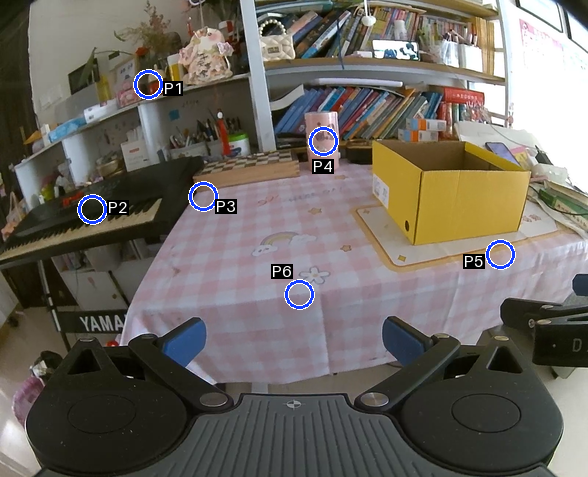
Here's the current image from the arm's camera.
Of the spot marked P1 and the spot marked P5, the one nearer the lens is the spot marked P5.
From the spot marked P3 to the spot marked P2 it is 387 mm.
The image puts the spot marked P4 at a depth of 671 mm.
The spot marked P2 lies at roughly 668 mm from the camera.
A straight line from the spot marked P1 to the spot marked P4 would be 607 mm long.
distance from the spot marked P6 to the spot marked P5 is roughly 321 mm
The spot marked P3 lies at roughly 668 mm from the camera.
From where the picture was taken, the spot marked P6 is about 335 mm away.
